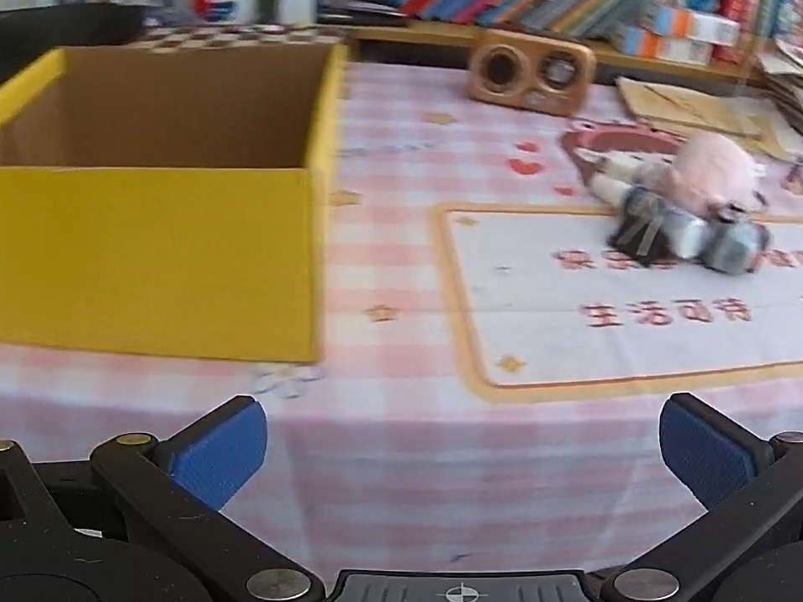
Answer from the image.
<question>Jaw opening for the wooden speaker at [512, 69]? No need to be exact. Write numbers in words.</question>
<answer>Eight centimetres.</answer>
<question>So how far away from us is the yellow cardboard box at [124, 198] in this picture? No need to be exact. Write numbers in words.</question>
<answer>Twenty-six centimetres.</answer>
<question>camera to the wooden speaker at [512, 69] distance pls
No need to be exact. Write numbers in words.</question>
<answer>Sixty-eight centimetres.</answer>
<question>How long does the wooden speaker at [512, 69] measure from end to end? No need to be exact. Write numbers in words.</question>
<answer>Fourteen centimetres.</answer>
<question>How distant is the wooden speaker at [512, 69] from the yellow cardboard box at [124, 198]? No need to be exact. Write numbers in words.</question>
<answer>Fifty centimetres.</answer>
